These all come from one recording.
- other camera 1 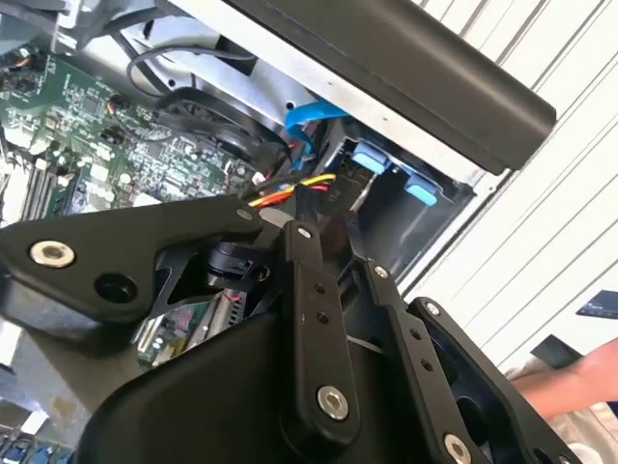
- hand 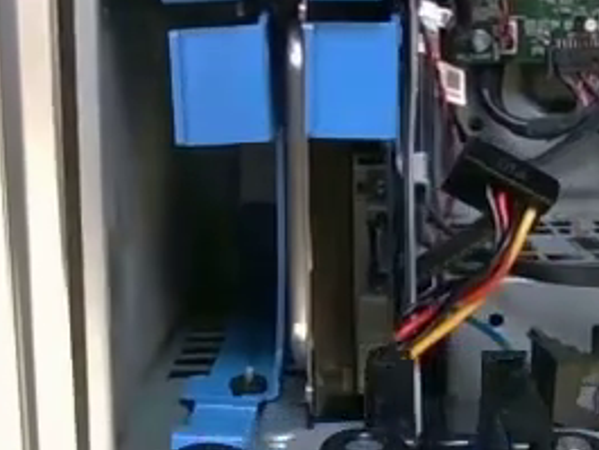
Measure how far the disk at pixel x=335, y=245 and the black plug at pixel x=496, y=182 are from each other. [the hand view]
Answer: Approximately 4 cm.
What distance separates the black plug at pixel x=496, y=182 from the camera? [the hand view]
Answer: Approximately 20 cm.
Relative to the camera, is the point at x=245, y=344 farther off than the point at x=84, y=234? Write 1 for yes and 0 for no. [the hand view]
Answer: 1
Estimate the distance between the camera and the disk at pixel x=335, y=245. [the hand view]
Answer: Approximately 21 cm.
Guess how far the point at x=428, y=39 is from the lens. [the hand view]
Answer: Approximately 28 cm.
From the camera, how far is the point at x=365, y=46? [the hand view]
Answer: Approximately 20 cm.
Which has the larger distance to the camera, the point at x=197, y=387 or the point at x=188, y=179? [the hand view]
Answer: The point at x=188, y=179.
